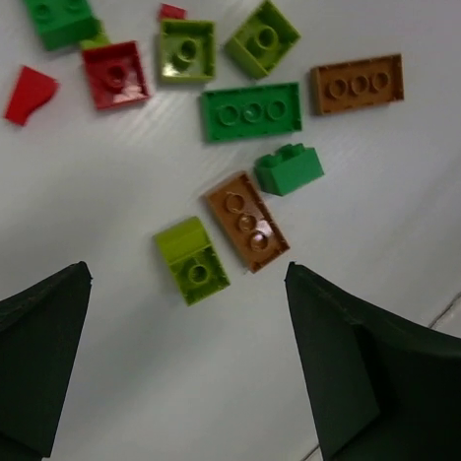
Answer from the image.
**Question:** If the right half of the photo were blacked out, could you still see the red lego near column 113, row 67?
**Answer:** yes

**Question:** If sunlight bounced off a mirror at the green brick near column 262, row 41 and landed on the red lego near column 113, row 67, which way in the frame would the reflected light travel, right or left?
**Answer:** left

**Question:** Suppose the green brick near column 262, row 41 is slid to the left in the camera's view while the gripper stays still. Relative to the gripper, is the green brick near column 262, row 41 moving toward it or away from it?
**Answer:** toward it

